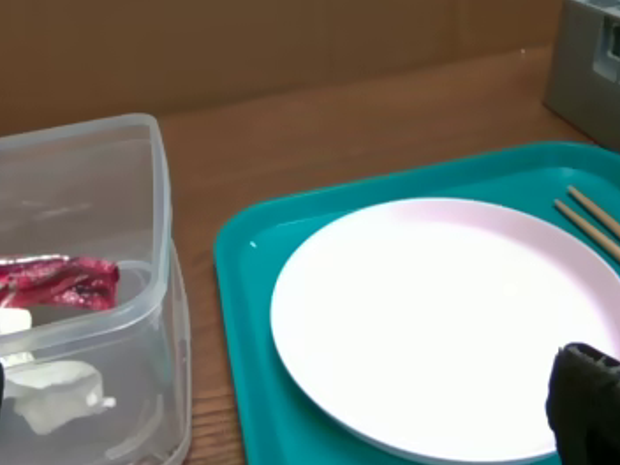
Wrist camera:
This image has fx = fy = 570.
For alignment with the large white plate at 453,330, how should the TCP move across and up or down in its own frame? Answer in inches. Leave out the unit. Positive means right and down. (3.7, 5.7)
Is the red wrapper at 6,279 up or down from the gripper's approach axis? down
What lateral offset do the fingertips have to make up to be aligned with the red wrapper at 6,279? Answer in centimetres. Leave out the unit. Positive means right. -15.3
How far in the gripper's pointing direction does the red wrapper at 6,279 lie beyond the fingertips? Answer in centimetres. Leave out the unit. 18.9
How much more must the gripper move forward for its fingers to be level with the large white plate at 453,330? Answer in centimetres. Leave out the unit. 16.6
